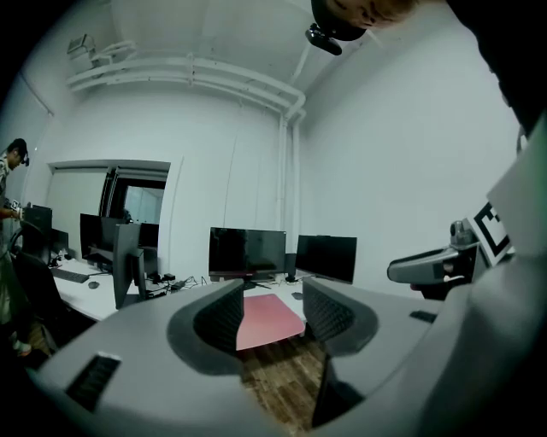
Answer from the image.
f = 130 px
Q: In this image, is the spot at x=287, y=180 over 340 cm away from the camera? Yes or no?
A: No.
Q: I want to know how far the spot at x=338, y=183 is from the spot at x=287, y=180. Use centimeters. Answer in a sentence.
A: That's roughly 55.5 cm.
Q: How far do you reckon the spot at x=271, y=271 is from the spot at x=204, y=233? Use centimeters. Tell me briefly.
A: Best guess: 66.3 cm.
Q: At what distance from the camera does the spot at x=271, y=271 appear? Use centimeters. Tell me briefly.
A: Somewhere near 102.5 cm.
Q: how far between the spot at x=272, y=283 and the spot at x=380, y=133
Use centimeters. Tell me briefly.
A: Close to 159.1 cm.
Q: Say whether the spot at x=272, y=283 sits closer to the lens than the spot at x=376, y=195 does. Yes or no?
A: No.
Q: Could you estimate how far the spot at x=338, y=183 is from the camera? Use centimeters. Answer in a sentence.
A: Its depth is about 119.2 cm.
